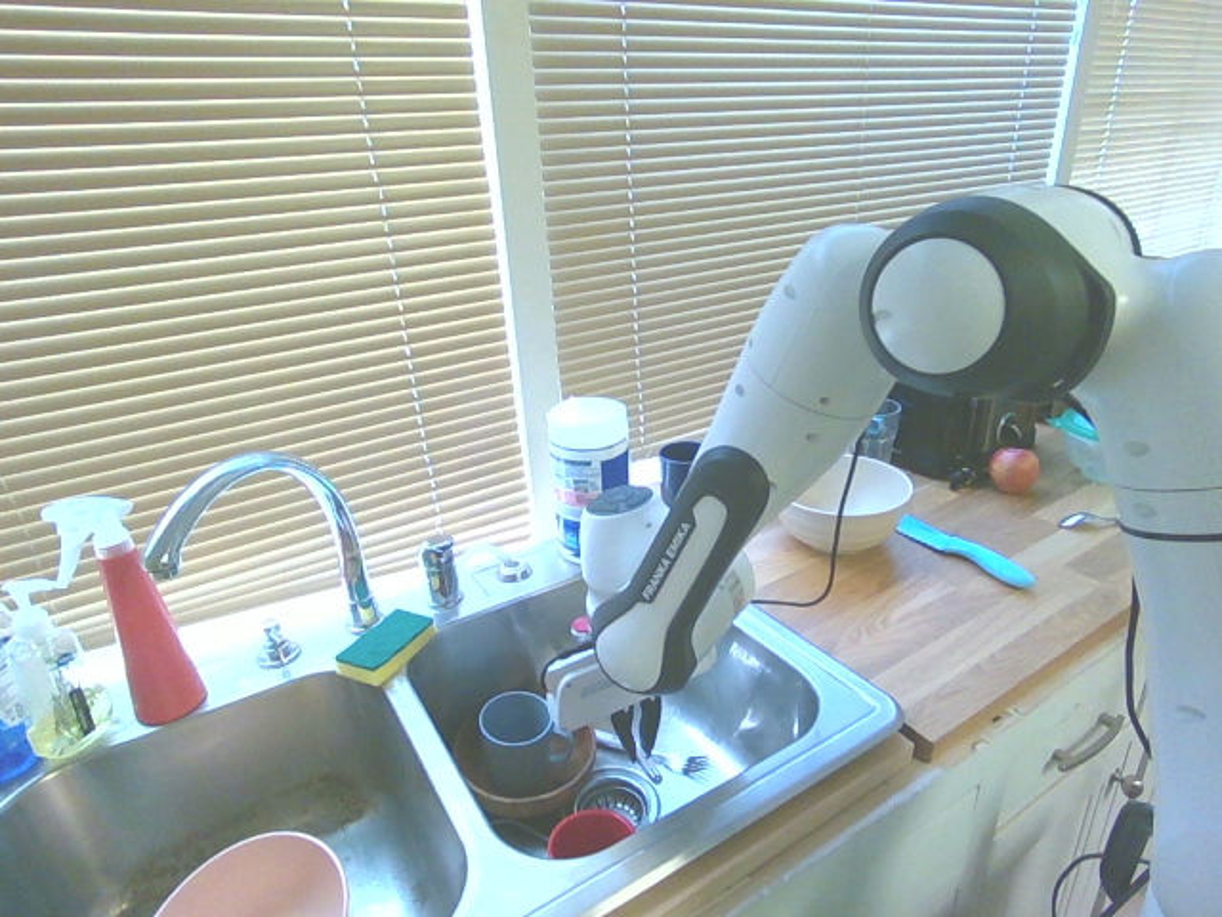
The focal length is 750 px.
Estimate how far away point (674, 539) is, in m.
0.576
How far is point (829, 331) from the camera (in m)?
0.495
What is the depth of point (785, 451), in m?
0.538
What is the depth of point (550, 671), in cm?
77.5
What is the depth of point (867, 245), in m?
0.486
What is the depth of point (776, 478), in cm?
54.1
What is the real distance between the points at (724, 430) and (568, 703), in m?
0.379
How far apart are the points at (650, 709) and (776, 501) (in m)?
0.401
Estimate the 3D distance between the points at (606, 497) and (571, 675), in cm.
19.0
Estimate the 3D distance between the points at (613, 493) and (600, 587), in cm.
9.3
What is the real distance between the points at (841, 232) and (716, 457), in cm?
17.4
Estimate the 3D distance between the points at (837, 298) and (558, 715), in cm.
51.4
